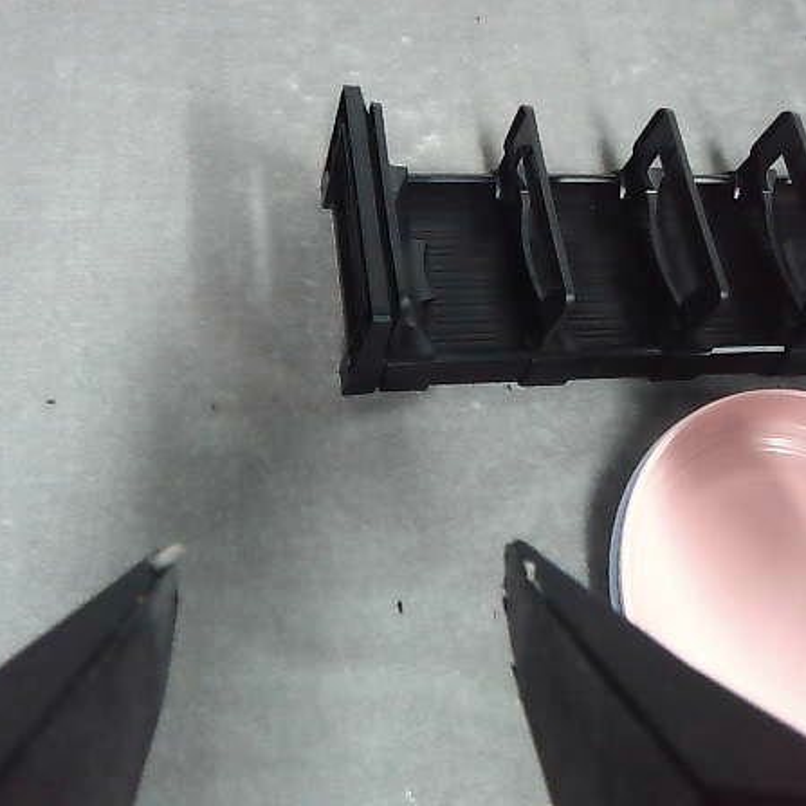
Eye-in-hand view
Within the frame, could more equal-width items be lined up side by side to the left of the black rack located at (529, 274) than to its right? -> yes
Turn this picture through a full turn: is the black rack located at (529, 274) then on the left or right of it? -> right
